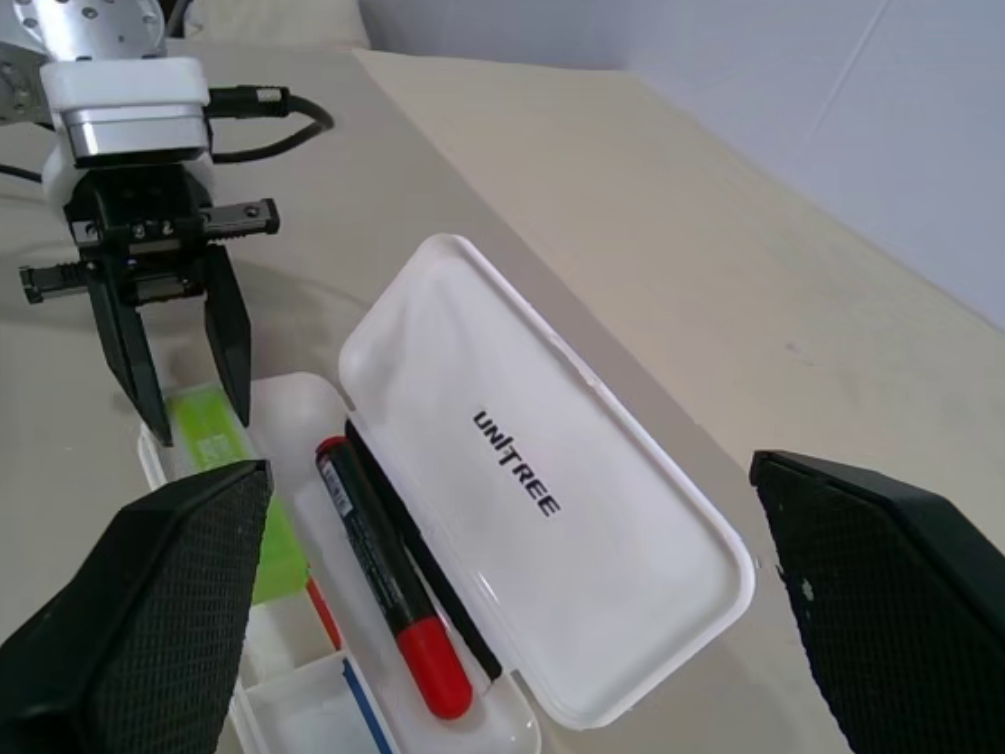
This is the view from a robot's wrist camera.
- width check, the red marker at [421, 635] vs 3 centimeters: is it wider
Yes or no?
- No.
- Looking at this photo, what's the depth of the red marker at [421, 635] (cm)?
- 24.7 centimeters.
